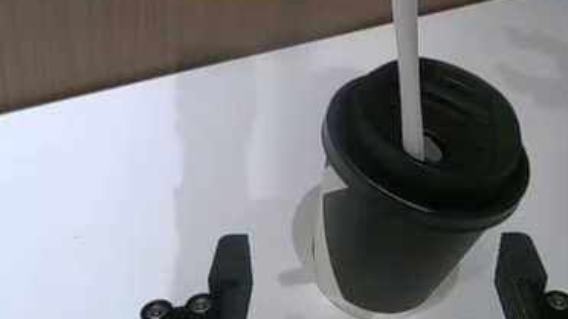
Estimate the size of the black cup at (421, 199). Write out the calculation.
True span ≈ 12.1 cm
Endpoints: (414, 310), (432, 60)
Span in the image = sqrt((432 - 414)^2 + (310 - 60)^2) = 251 px
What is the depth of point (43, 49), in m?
0.329
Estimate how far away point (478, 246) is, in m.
0.352
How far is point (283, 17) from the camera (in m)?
0.444
